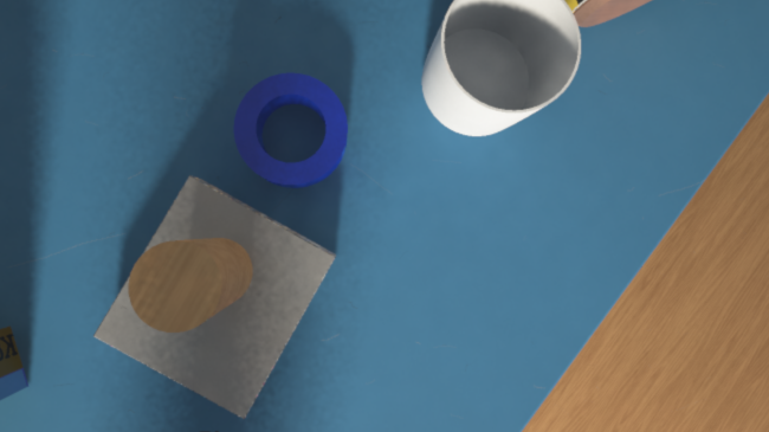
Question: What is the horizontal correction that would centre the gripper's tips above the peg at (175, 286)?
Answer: 0.069 m.

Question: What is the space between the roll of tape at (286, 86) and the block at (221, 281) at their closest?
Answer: 0.015 m.

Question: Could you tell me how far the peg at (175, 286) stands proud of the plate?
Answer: 0.061 m.

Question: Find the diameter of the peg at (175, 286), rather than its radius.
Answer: 0.030 m.

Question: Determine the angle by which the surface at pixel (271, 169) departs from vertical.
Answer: 90 degrees.

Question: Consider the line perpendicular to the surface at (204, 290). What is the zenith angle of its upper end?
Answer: 0 degrees.

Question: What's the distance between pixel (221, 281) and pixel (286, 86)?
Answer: 0.105 m.

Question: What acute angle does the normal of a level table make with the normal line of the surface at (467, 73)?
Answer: 0 degrees.

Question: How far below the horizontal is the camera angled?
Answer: 85 degrees.

